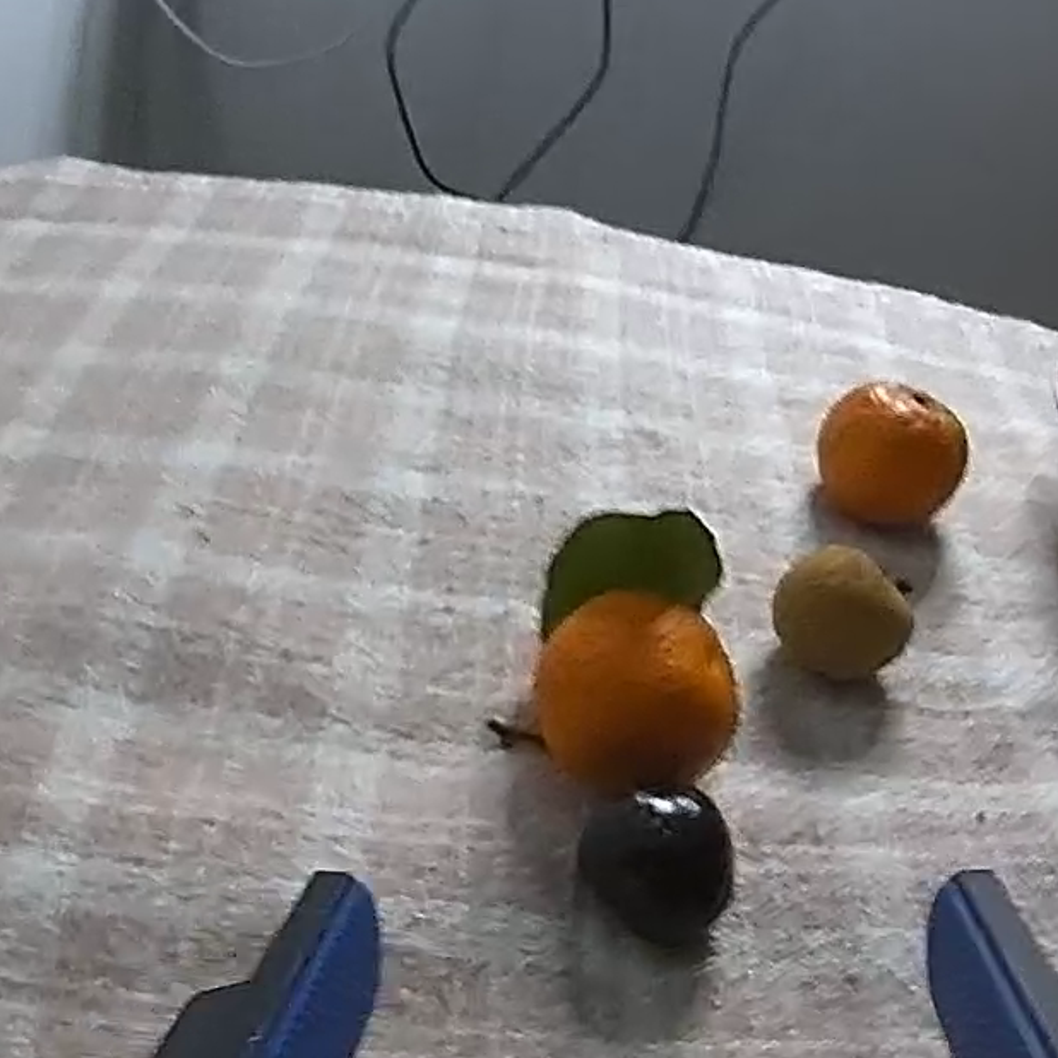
Turn the image a quarter turn counterclockwise. Which of the dark plum seen at x=656, y=861 or the kiwi seen at x=841, y=612 would then be further left?
Answer: the kiwi
With x counting up from the image's left edge, would assigning the kiwi seen at x=841, y=612's x to the dark plum seen at x=656, y=861 by mistake give an x that is too small or too large?
Answer: too large
If someone who confuses left with right were asked to point at the object on the left here, which would they point at, the dark plum seen at x=656, y=861 or the kiwi seen at x=841, y=612?
Answer: the kiwi
Which half of a non-mirrored copy of this photo contains the part of the checked pink cloth seen at x=76, y=504, left or right?
Answer: left
